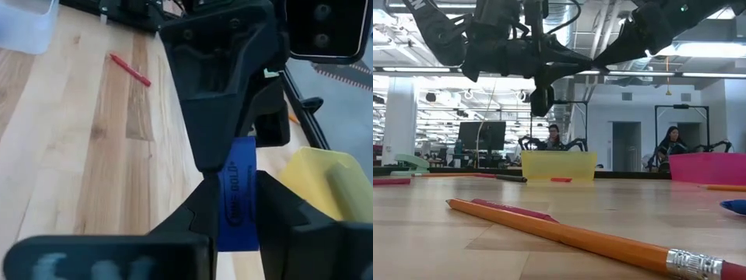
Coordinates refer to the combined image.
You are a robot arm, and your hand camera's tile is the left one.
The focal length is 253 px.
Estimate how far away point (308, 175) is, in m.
0.345
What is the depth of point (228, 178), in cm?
11.1
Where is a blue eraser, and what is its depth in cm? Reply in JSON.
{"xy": [240, 193], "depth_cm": 10.5}
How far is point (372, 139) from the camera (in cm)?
252.8
